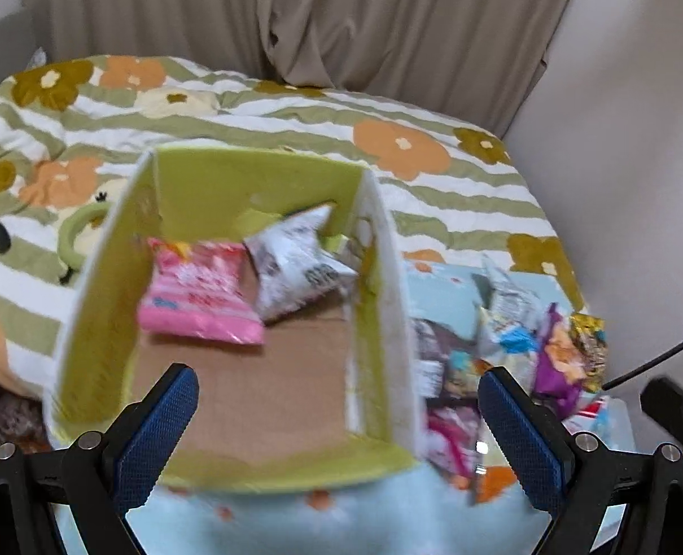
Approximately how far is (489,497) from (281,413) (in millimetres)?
243

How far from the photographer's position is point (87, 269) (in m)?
0.216

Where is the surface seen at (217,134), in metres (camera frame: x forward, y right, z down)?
(0.834, -0.331, -0.381)

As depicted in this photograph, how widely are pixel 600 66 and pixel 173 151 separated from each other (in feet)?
4.332

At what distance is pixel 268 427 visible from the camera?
29.8 cm

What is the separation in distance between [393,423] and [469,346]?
0.136m

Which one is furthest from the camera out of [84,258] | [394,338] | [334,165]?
[84,258]

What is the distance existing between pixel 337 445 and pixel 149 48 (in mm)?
1495

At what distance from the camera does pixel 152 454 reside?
2.89 inches

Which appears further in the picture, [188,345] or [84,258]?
[84,258]

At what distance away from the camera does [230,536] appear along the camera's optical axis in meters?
0.232

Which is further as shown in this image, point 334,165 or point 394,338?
point 334,165

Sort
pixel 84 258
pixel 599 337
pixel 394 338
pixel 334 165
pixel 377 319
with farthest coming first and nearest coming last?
pixel 84 258 > pixel 599 337 > pixel 334 165 > pixel 377 319 > pixel 394 338

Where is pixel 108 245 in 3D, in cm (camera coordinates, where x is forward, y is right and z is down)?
(24.6, -19.7, -2.6)

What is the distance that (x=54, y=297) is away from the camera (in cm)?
49.5

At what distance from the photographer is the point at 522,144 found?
4.167 feet

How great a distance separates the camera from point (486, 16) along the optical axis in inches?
39.69

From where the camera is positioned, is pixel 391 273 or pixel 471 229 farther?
pixel 471 229

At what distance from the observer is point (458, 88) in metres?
1.303

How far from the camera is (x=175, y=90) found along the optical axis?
88.9 cm

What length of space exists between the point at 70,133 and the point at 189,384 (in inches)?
42.27

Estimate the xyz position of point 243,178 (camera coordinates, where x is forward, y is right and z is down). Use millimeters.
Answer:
(365, -109, -110)

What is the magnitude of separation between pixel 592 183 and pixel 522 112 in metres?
0.532
